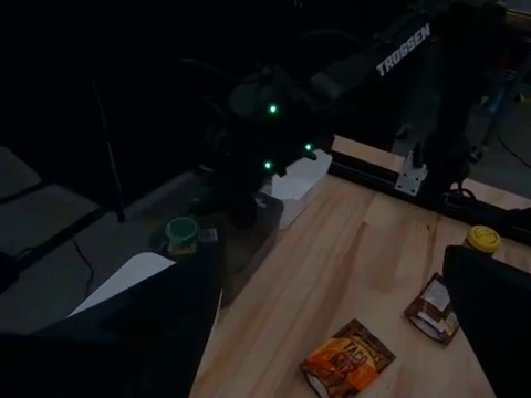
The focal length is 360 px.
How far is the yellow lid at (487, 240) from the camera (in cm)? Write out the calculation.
True size ≈ 4.9 cm
Edge pixels: (469, 231), (498, 246)
Size in the image = √((498 - 469)² + (246 - 231)²) = 33 px
Distance from the camera = focal length · true size / size in the image = 360 · 4.9 / 33 = 53.5 cm
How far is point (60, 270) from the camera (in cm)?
157.7
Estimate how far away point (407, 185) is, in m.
0.803
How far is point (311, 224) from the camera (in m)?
0.698
